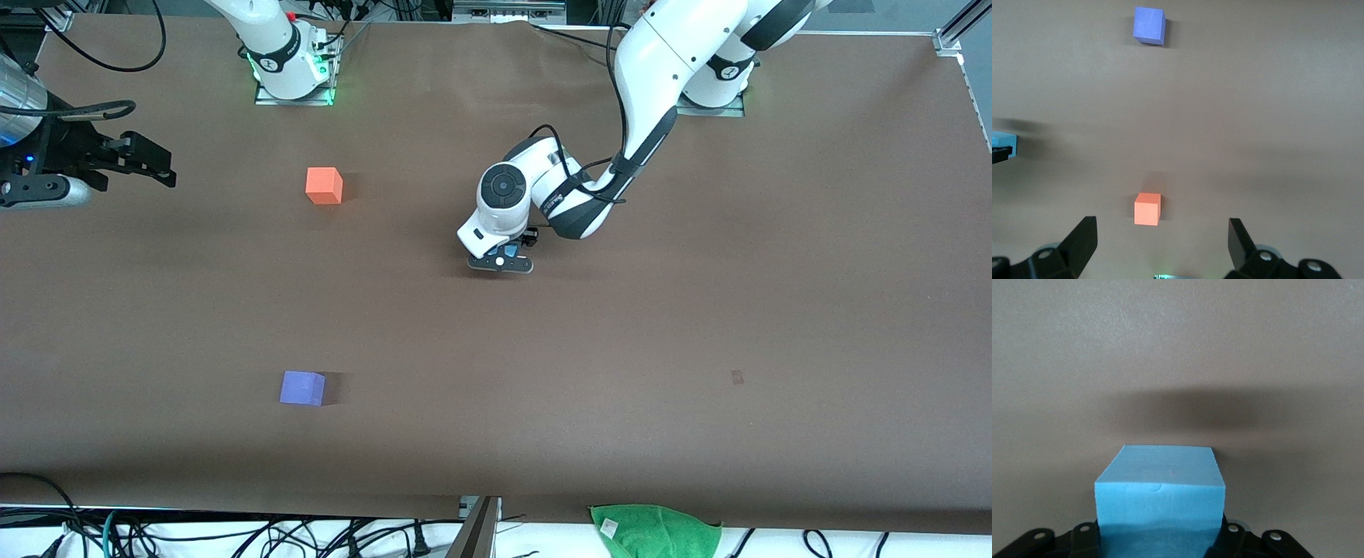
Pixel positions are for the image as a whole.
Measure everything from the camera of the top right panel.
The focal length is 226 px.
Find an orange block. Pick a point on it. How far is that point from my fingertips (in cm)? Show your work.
Where the fingertips would meet: pixel (1164, 222), depth: about 16.4 cm
Orange block: pixel (1148, 208), depth: about 57.7 cm
Ahead = object depth - fingertip depth = 57.7 - 16.4 = 41.3 cm
Right of the fingertips: about -7.0 cm
Down from the fingertips: about 11.5 cm
Total distance = sqrt(ahead^2 + right^2 + down^2) = sqrt(41.3^2 + (-7.0)^2 + 11.5^2) = 43.4 cm
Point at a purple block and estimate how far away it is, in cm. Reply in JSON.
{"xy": [1149, 26], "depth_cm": 48.0}
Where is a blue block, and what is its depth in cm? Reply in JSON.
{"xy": [1003, 142], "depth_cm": 56.3}
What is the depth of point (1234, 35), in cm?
53.0
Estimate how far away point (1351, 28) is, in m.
0.517
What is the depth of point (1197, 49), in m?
0.541
